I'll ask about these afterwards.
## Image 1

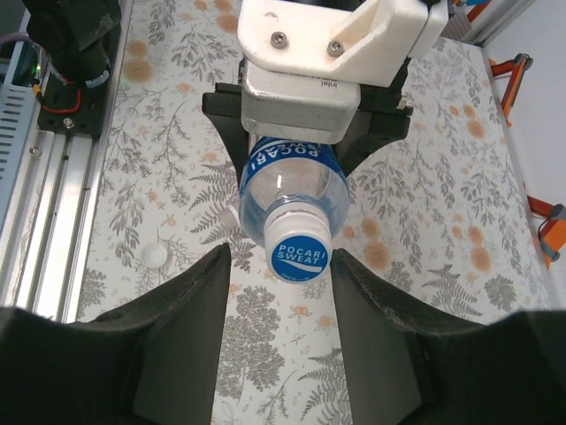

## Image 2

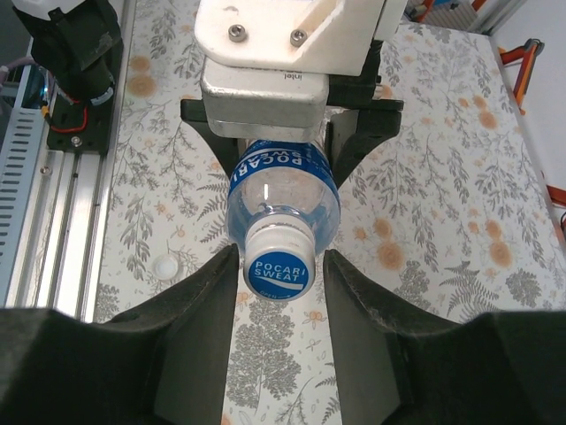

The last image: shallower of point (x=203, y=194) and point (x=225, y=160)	Point (x=225, y=160)
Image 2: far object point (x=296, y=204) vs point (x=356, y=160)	Point (x=356, y=160)
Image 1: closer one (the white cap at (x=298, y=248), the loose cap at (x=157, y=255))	The white cap
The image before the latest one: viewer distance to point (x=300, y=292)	458 millimetres
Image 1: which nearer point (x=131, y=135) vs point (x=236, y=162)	Point (x=236, y=162)
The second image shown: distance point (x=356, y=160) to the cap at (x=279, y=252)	102 millimetres
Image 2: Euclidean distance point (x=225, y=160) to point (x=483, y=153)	561 millimetres
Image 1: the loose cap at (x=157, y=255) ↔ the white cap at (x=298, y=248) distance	321 millimetres
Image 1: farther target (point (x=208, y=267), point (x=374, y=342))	Point (x=208, y=267)
